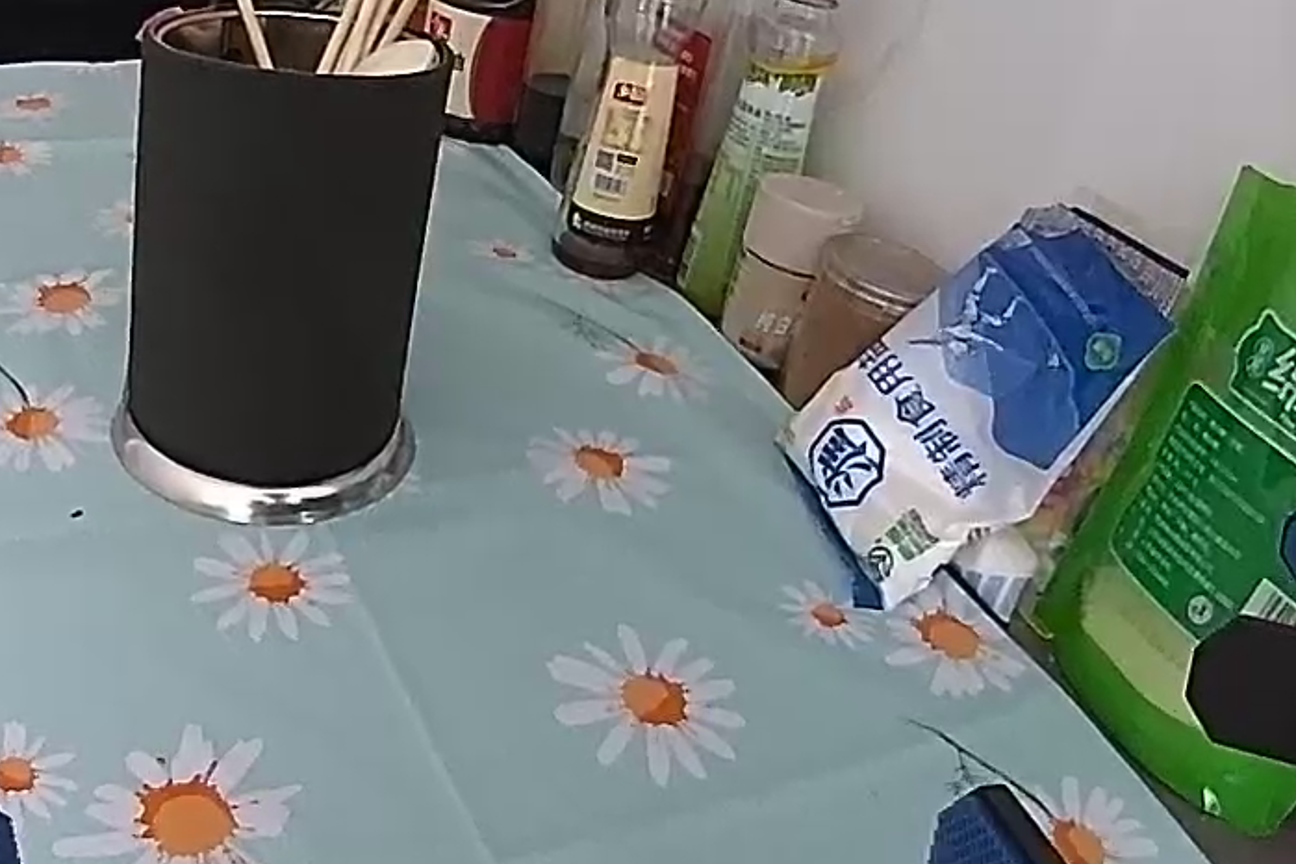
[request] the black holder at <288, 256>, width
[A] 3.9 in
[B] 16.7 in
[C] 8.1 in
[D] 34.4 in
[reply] A
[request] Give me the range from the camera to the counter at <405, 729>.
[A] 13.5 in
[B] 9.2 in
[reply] A
